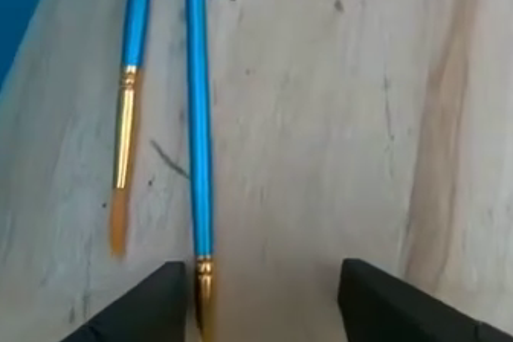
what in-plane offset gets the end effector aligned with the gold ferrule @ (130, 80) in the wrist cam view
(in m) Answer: Just 0.027 metres to the left and 0.042 metres up.
